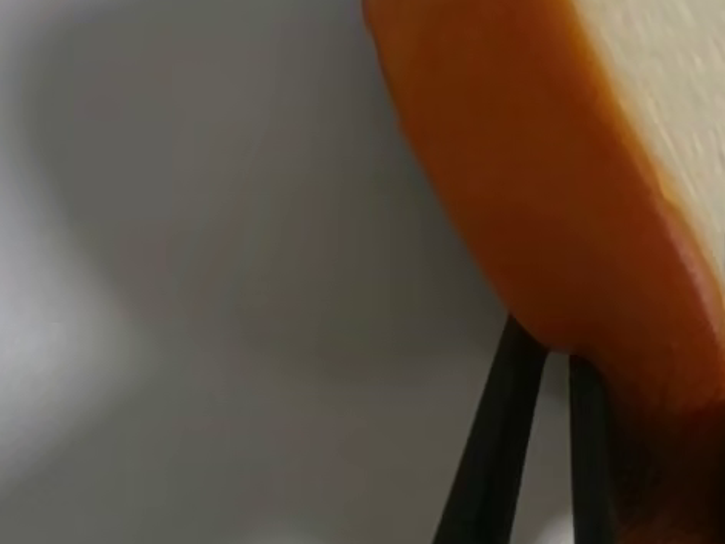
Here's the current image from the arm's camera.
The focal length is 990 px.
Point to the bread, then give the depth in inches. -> [658, 66], 4 inches
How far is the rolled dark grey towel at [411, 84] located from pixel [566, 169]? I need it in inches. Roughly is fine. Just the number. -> Not in frame.
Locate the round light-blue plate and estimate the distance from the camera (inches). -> Not in frame.
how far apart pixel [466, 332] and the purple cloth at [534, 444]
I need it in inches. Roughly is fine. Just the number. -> Can't see any purple cloth.
